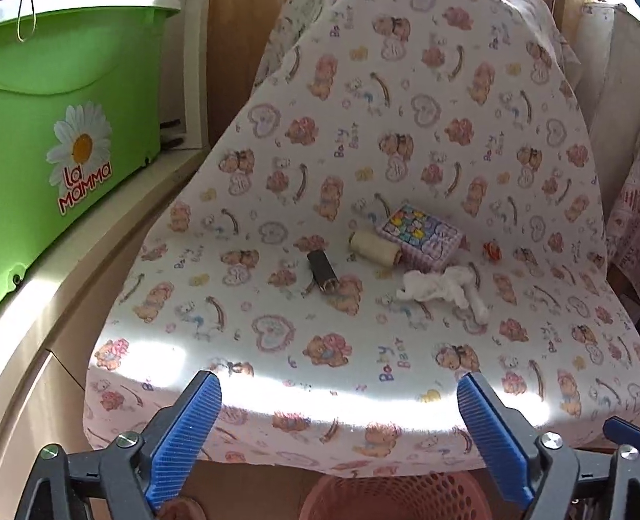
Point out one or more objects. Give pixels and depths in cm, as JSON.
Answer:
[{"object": "crumpled white tissue", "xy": [442, 290], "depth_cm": 26.7}]

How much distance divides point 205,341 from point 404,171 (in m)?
0.263

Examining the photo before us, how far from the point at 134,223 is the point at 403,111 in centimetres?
34.5

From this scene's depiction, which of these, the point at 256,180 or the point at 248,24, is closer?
the point at 256,180

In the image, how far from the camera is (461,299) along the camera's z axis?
0.857ft

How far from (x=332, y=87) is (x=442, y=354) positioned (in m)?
0.279

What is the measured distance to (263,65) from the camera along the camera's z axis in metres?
0.468

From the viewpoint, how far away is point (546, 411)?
6.93 inches

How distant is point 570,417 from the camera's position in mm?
169

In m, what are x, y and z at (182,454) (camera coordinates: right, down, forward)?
(-0.041, 0.055, 0.072)

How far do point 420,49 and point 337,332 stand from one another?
29.2 cm

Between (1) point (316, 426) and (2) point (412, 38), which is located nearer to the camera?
(1) point (316, 426)

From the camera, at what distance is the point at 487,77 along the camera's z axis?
0.265m

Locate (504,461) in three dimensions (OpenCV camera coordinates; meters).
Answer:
(0.051, 0.055, 0.063)

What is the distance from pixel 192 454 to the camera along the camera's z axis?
0.260 feet

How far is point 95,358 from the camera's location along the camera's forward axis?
0.196 m

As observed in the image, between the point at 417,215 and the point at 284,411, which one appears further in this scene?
the point at 417,215

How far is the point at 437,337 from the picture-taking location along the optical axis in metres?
0.237
